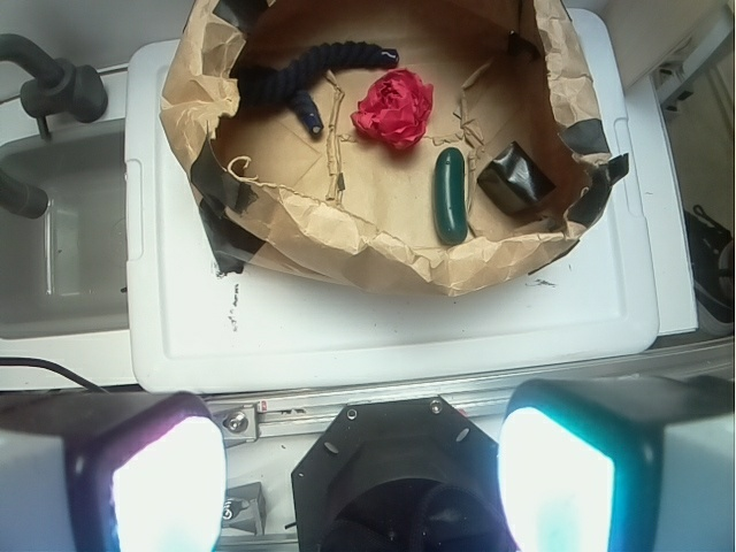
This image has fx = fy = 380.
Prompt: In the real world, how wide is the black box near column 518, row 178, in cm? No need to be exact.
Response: 4 cm.

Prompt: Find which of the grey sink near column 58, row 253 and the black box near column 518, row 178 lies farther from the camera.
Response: The grey sink.

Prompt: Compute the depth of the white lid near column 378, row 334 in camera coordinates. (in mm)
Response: 291 mm.

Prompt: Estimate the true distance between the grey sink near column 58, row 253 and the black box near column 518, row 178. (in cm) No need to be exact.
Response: 39 cm.

